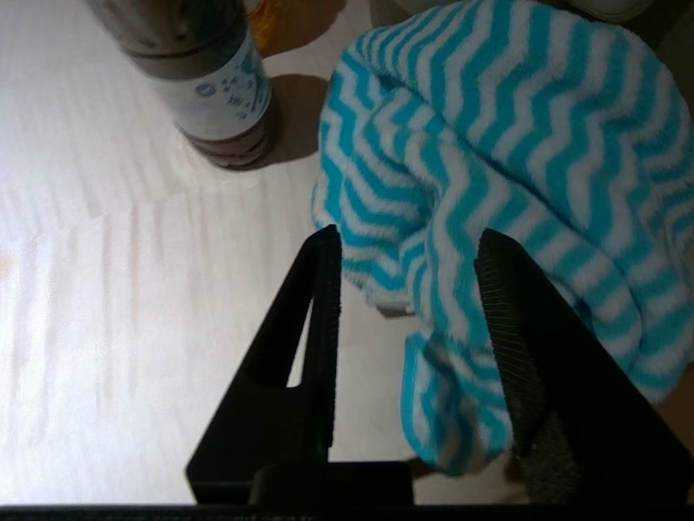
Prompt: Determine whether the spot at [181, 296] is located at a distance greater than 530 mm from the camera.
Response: No

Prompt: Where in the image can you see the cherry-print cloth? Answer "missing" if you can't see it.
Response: missing

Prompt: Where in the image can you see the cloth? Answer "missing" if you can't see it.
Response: [503, 144]

